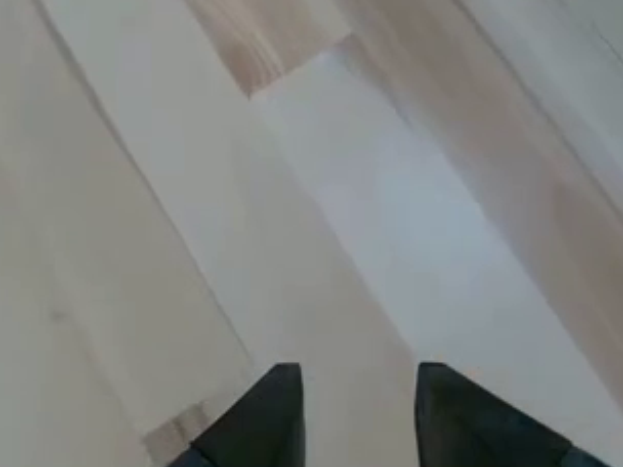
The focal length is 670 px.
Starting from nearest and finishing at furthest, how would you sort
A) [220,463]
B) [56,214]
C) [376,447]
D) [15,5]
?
[220,463]
[376,447]
[56,214]
[15,5]

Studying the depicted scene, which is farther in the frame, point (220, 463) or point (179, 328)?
point (179, 328)

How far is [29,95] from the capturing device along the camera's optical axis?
0.24m

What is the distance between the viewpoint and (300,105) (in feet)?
0.76

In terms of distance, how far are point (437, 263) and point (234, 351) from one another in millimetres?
70

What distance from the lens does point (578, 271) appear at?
0.21m

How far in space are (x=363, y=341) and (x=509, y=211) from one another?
0.202ft

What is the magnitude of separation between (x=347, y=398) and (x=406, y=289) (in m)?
0.04

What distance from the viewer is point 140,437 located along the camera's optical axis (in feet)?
0.68

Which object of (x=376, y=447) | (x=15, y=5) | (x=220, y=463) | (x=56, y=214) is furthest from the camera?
(x=15, y=5)

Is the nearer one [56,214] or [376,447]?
[376,447]

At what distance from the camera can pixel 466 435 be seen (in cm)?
7.8

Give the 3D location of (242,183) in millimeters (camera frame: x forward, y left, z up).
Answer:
(225, 23, 16)

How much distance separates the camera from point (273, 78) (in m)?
0.23

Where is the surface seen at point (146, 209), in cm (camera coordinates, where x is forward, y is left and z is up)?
(22.6, 5.6, 0.8)

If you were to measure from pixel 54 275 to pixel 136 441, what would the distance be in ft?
0.21

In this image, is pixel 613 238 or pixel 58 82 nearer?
pixel 613 238

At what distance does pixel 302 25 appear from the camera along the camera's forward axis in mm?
237

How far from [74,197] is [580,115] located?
0.17m

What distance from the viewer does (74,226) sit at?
0.23m

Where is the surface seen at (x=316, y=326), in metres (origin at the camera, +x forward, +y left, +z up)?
(0.211, -0.001, -0.030)

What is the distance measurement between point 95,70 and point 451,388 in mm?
193

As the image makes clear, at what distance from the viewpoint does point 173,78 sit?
0.24 meters
